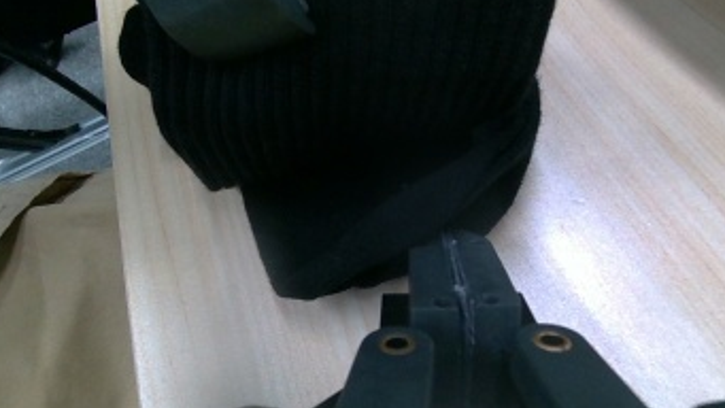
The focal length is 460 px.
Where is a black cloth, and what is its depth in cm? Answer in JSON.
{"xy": [366, 126], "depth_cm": 9.5}
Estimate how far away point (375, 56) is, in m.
0.084
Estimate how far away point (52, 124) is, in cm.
121.9
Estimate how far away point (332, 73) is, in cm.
8.4
